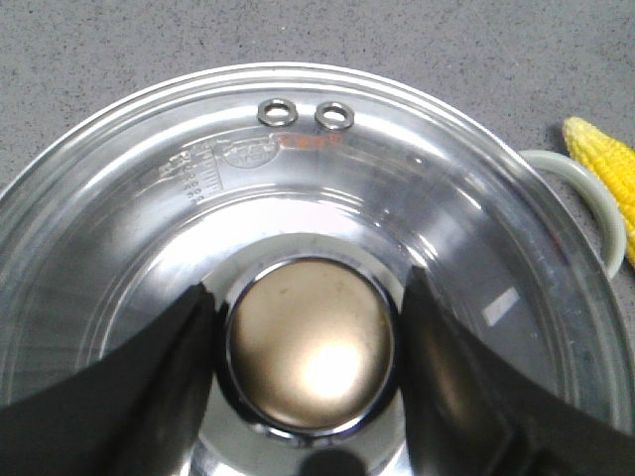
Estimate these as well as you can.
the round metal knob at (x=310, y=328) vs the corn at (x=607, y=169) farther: The corn.
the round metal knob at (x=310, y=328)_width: 37 mm.
